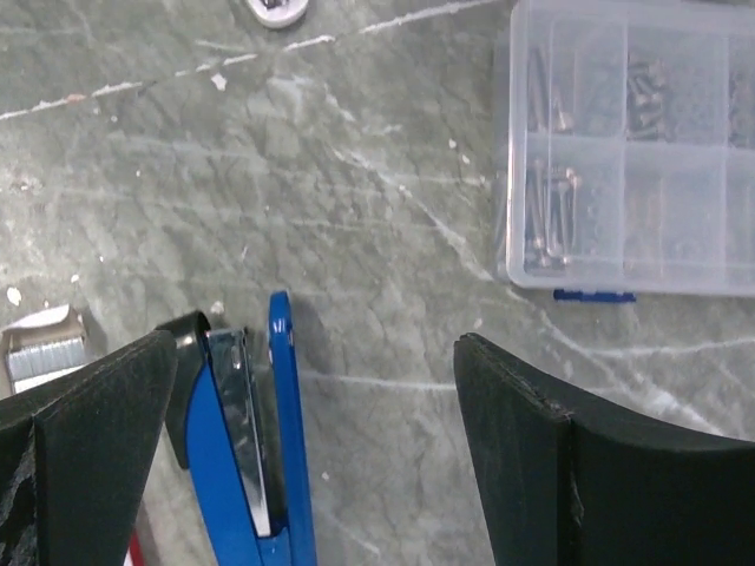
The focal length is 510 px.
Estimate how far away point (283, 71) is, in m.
0.26
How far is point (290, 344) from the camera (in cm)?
22.1
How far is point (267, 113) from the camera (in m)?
0.26
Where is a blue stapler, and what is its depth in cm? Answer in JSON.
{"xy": [235, 419], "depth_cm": 22.4}
